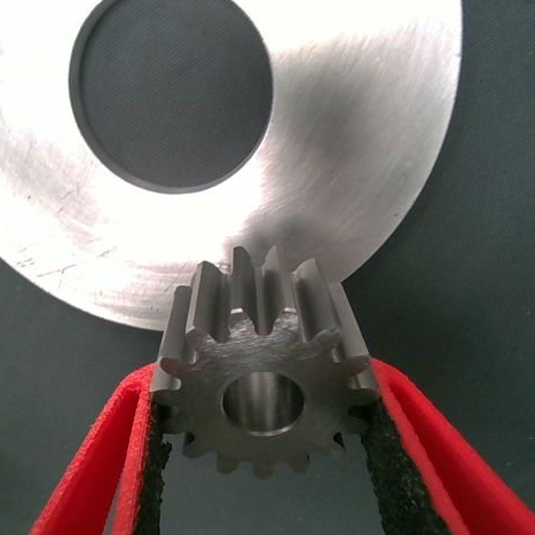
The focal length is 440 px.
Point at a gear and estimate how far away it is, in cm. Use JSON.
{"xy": [264, 369], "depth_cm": 7.6}
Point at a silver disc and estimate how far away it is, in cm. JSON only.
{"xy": [366, 58], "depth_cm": 10.2}
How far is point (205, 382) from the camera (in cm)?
7.8
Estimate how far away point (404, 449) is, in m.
0.069
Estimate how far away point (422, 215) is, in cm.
12.1
